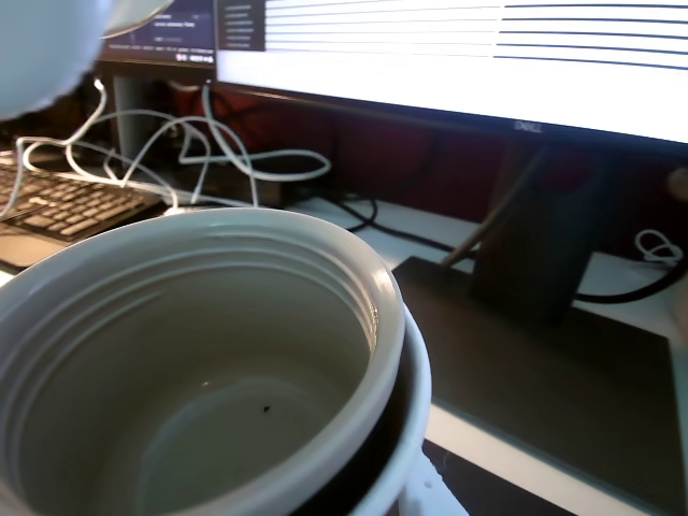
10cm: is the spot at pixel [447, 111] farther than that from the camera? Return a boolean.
True
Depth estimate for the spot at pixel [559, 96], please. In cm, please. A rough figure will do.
The depth is 18cm.
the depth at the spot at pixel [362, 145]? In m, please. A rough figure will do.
It's roughly 0.61m from the lens.
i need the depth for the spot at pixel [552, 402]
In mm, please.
About 214mm from the camera.
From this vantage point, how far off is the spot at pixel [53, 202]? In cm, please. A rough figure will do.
About 42cm from the camera.
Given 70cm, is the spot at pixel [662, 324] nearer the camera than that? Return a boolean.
True
